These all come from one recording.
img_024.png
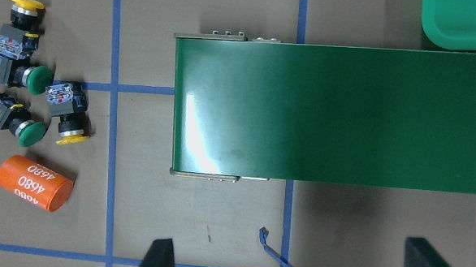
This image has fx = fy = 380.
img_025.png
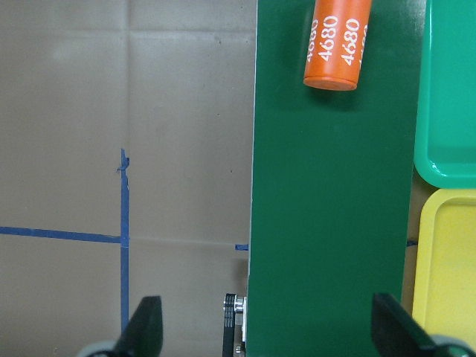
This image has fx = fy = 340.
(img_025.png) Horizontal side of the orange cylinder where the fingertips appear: left
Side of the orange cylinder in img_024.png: left.
